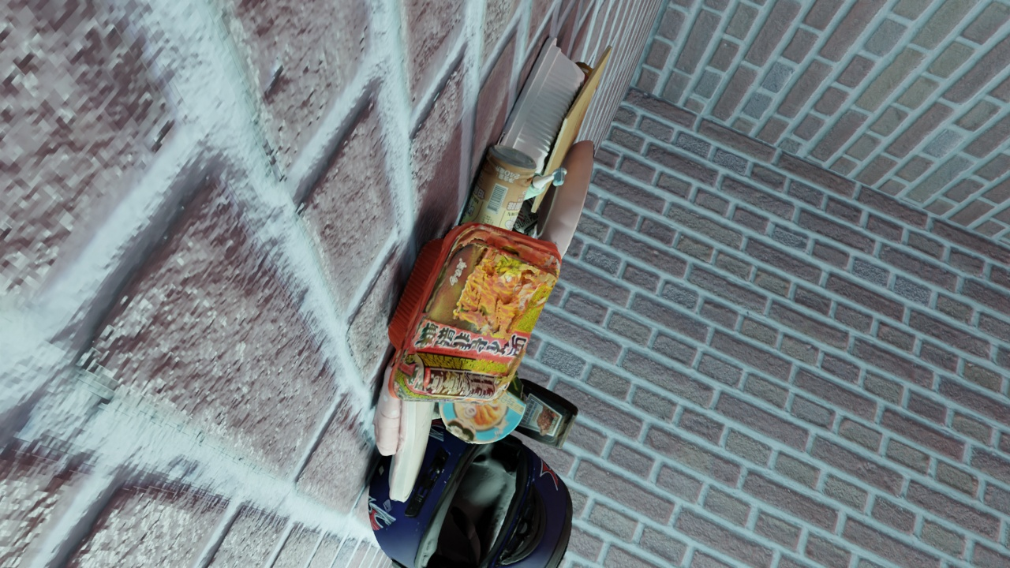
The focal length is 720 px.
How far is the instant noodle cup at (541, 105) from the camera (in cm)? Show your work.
Opposite edges: (555, 38), (506, 146)
Real size ~ 14.9 cm
Size in the image = sqrt((555 - 506)**2 + (146 - 38)**2) = 119 px
Distance from the camera = focal length * real size / size in the image = 720 * 14.9 / 119 = 90.2 cm
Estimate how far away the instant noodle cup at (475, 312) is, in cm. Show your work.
Opposite edges: (505, 229), (432, 402)
Real size ~ 18.8 cm
Size in the image = sqrt((505 - 432)**2 + (402 - 229)**2) = 188 px
Distance from the camera = focal length * real size / size in the image = 720 * 18.8 / 188 = 72.0 cm
